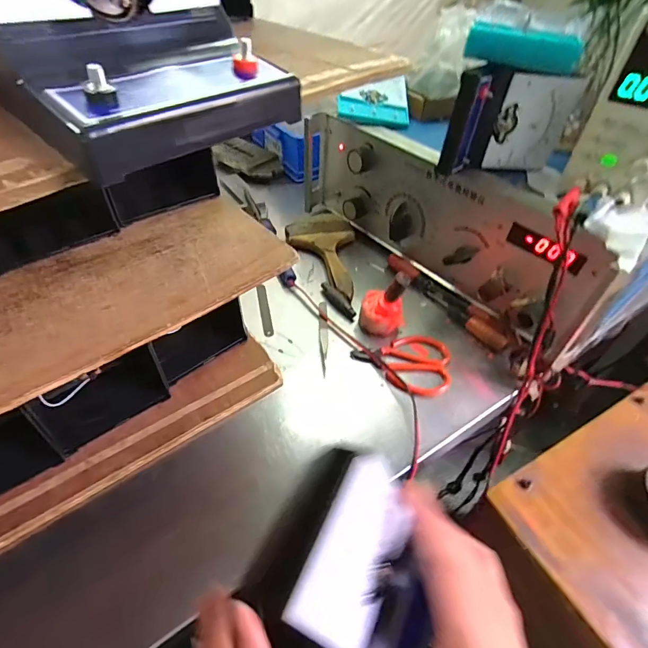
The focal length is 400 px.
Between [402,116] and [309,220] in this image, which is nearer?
[402,116]

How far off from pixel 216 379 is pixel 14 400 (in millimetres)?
197

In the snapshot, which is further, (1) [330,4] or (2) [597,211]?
(1) [330,4]

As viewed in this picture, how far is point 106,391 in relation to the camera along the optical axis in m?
0.401

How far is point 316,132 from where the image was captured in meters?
0.594

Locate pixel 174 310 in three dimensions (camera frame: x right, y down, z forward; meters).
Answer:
(-0.106, -0.010, 0.282)

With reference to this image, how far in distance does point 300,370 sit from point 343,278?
15.2 cm

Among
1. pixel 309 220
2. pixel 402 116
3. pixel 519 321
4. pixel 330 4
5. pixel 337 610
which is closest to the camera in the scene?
pixel 337 610

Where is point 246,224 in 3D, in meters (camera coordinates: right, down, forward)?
(-0.071, -0.091, 0.362)

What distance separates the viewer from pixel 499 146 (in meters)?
0.437

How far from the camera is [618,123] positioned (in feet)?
1.142

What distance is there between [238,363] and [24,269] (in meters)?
0.203

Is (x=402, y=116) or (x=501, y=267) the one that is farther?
(x=402, y=116)

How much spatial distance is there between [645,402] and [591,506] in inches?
8.51

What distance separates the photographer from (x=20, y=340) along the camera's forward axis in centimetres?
25.4

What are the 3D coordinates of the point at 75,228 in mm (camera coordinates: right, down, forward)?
(-250, -96, 398)

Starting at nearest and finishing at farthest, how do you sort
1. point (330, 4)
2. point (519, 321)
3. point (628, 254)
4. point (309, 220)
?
point (628, 254) → point (519, 321) → point (309, 220) → point (330, 4)

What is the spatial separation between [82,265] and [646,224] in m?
0.484

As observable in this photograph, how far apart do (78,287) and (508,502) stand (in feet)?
1.597

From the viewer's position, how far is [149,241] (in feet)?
1.103

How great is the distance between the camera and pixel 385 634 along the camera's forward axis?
25.7 centimetres

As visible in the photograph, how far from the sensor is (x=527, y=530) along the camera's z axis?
17.18 inches

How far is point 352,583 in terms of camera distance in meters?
0.242
